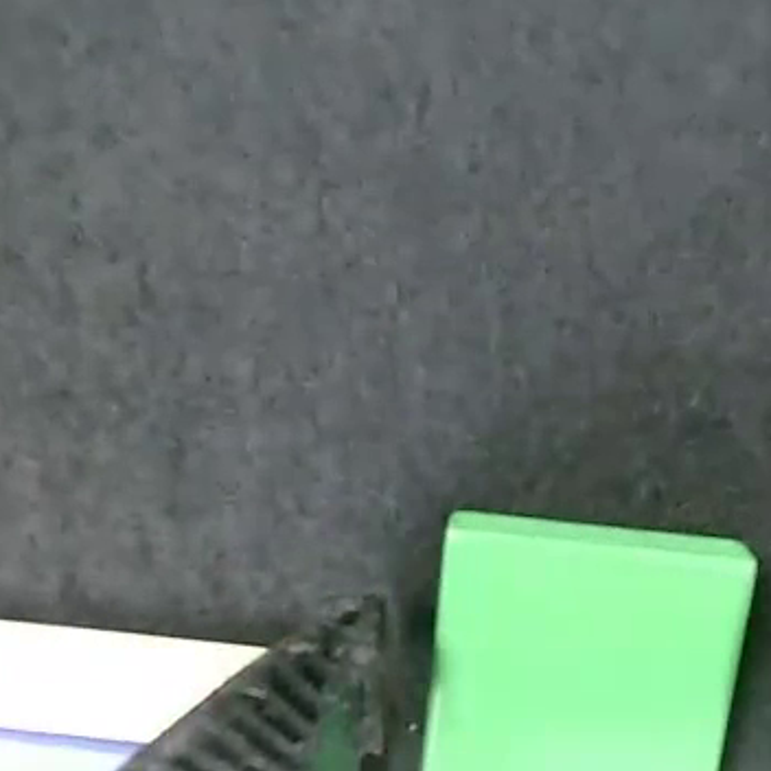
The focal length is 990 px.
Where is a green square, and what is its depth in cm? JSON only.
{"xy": [590, 640], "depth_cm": 11.8}
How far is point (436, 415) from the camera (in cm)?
11.9
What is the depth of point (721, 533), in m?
0.122
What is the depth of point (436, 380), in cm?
11.8
